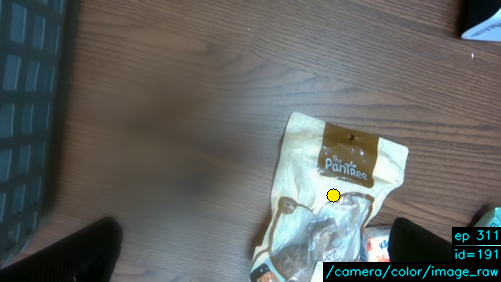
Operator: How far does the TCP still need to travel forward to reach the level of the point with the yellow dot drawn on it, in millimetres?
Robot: About 163 mm, forward only.
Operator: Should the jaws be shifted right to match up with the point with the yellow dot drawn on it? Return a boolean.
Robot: true
